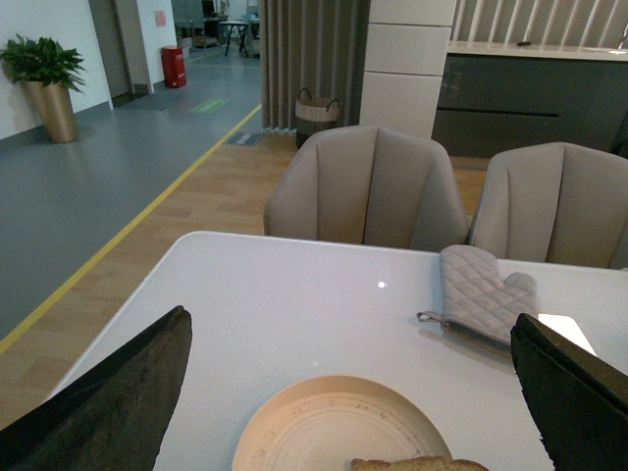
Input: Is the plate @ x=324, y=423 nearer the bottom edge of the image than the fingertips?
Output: Yes.
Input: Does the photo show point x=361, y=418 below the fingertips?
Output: Yes.
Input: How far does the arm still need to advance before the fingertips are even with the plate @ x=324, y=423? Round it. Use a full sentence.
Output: The remaining forward travel before the fingers are even with the plate @ x=324, y=423 is 8 inches.
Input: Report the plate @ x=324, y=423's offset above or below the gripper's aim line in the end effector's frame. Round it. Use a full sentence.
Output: For the arm to point straight at the plate @ x=324, y=423, its up/down shift in the end effector's frame is 13 inches down.
